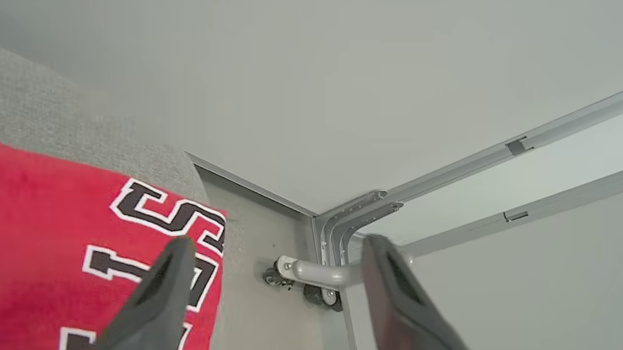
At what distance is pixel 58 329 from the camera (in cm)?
12.1

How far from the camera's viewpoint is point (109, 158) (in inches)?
8.73

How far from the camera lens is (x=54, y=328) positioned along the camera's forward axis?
0.395 feet

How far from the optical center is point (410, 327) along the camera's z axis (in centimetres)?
7.9

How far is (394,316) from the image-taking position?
0.083 m

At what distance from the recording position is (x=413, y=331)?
79mm

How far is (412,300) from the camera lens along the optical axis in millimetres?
85
